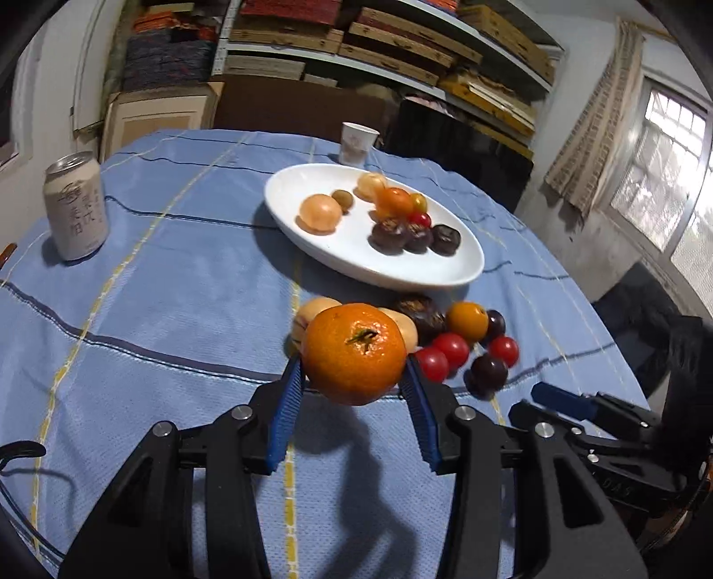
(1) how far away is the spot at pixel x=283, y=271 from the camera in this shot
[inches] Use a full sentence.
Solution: The camera sees the spot at pixel x=283, y=271 at a depth of 8.9 in.
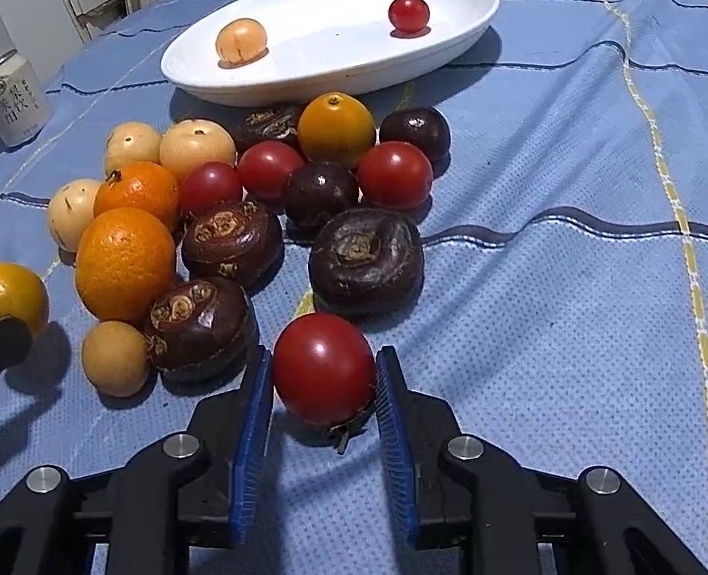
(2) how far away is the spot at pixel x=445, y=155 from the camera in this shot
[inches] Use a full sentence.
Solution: The camera sees the spot at pixel x=445, y=155 at a depth of 8.3 in.
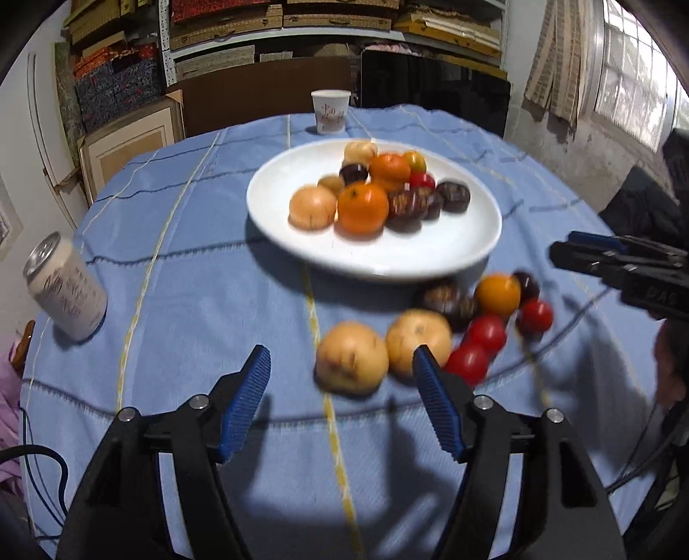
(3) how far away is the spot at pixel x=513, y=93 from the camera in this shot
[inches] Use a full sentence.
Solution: The camera sees the spot at pixel x=513, y=93 at a depth of 43.4 in.
